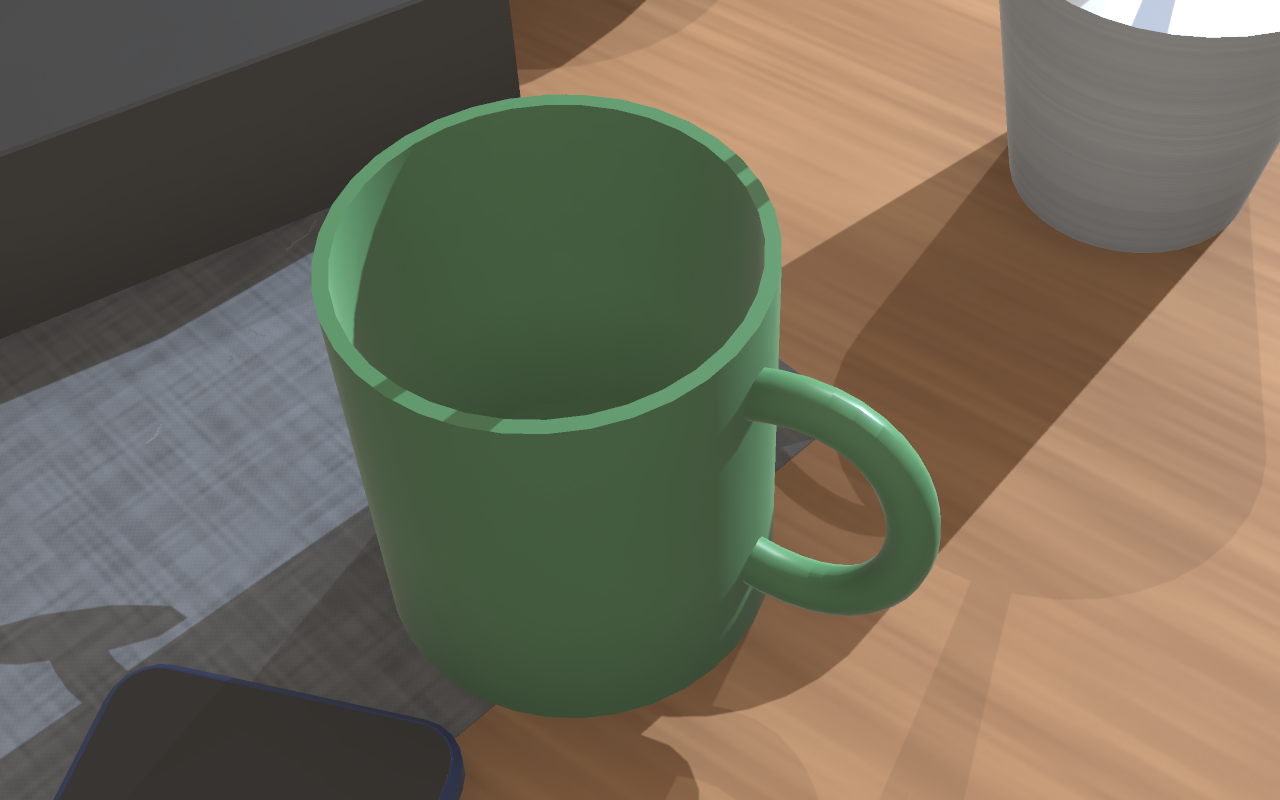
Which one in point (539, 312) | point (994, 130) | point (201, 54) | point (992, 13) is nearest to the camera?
point (539, 312)

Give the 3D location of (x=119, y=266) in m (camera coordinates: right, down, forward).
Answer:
(-0.128, -0.033, 0.433)

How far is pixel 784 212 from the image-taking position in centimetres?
44.9

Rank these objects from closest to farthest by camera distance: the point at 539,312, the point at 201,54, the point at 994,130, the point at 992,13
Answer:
1. the point at 539,312
2. the point at 201,54
3. the point at 994,130
4. the point at 992,13

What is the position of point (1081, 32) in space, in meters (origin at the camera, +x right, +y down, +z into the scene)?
(0.096, -0.080, 0.380)

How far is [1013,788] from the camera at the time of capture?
13.56 inches

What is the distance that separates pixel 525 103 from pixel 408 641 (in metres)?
0.116

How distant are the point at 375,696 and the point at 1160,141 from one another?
0.699ft

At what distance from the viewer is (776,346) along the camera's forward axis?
31.9 cm

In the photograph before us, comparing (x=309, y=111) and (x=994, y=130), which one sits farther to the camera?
(x=994, y=130)

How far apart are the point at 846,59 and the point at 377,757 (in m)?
0.243

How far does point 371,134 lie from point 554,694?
166 millimetres

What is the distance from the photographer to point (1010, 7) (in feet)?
1.315

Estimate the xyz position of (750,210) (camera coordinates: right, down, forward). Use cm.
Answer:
(2.0, -3.5, 32.2)

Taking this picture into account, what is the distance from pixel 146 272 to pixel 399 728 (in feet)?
0.501

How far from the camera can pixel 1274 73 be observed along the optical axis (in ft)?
1.248

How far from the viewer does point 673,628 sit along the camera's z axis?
1.120ft

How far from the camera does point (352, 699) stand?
36.3 cm

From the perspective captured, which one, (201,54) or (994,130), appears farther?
(994,130)

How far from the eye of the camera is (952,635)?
0.367 meters

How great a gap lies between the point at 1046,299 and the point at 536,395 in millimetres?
127

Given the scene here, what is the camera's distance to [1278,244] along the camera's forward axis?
435mm

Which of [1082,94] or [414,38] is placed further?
[414,38]
